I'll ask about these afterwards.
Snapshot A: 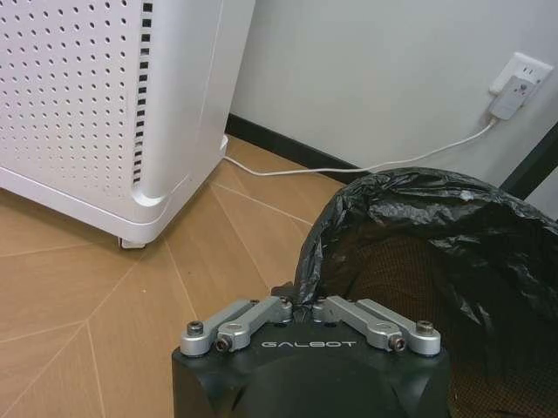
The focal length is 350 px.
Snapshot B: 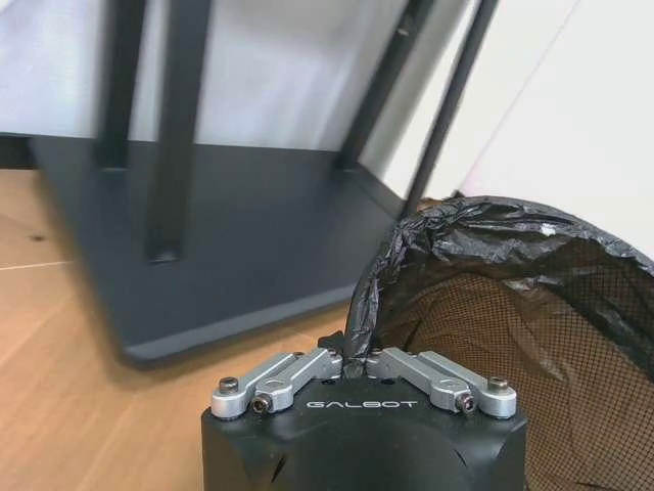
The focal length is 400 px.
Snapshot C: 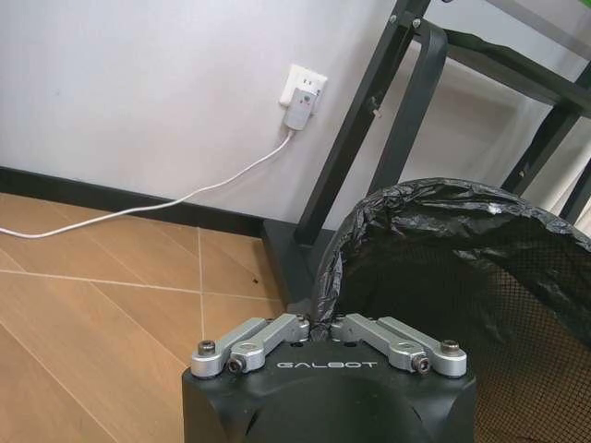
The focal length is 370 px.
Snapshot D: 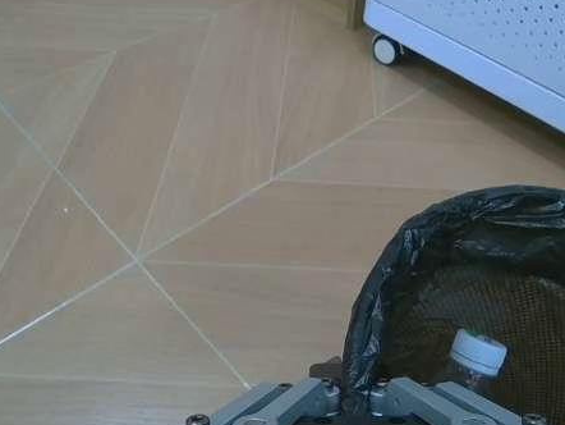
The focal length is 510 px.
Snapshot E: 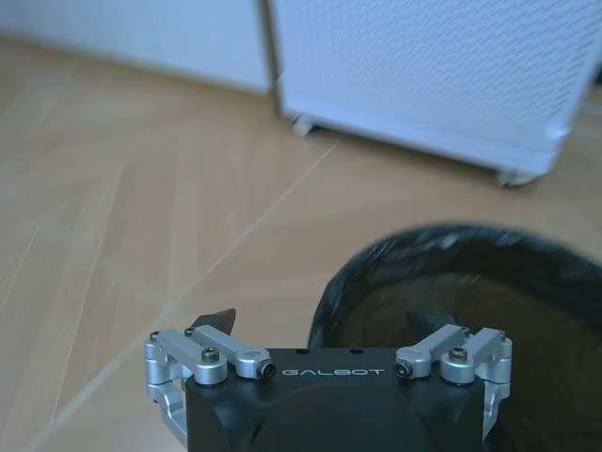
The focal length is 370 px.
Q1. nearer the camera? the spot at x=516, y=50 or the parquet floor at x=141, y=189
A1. The spot at x=516, y=50

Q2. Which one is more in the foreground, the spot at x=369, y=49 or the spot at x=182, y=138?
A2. The spot at x=369, y=49

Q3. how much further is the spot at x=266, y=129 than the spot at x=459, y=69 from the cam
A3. 335 mm

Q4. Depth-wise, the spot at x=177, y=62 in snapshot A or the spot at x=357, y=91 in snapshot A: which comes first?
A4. The spot at x=177, y=62 in snapshot A

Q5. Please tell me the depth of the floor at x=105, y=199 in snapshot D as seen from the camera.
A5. 642 mm

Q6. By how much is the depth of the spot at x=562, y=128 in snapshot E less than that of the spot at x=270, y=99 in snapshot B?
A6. 272 mm

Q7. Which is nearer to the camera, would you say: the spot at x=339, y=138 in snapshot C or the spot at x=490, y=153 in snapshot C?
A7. The spot at x=339, y=138 in snapshot C

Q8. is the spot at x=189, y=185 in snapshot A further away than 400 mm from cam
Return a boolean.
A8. True

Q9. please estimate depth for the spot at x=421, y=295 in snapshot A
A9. 282 mm

